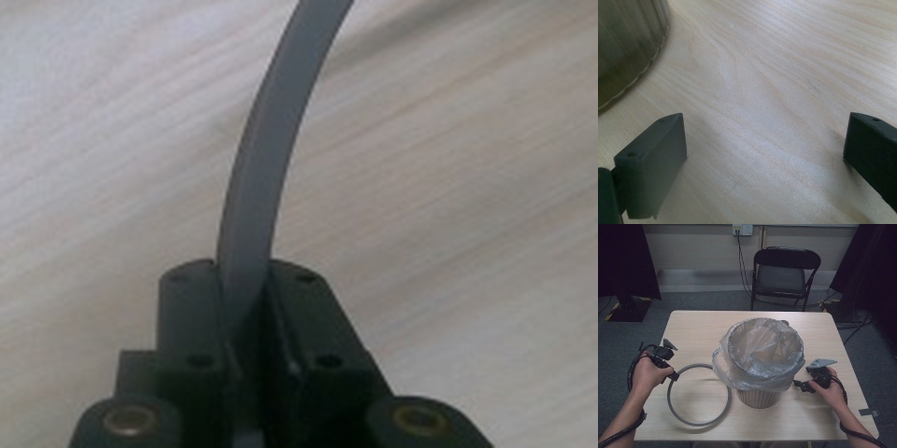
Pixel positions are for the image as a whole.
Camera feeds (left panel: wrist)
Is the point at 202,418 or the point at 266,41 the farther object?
the point at 266,41

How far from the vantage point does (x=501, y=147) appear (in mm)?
217

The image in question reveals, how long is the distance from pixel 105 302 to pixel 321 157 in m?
0.075

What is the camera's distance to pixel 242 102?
19.0cm

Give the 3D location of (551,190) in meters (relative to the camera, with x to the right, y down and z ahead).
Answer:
(0.075, -0.010, 0.222)

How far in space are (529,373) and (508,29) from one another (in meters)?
0.106

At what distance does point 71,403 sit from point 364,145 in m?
0.113

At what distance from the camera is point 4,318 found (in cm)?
16.7

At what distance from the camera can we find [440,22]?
0.210 m

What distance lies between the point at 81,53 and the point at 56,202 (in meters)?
0.041

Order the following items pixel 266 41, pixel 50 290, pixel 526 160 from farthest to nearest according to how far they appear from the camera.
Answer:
pixel 526 160 > pixel 266 41 > pixel 50 290

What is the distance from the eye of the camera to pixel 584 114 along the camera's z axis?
226 millimetres

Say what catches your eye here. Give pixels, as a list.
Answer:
- ring (260, 184)

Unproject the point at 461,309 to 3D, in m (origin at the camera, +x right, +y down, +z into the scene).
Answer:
(0.048, 0.026, 0.212)

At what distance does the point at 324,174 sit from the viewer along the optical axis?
19.8cm

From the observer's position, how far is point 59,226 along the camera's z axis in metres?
0.173

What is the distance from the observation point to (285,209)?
0.638 ft

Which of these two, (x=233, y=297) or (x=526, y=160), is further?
(x=526, y=160)
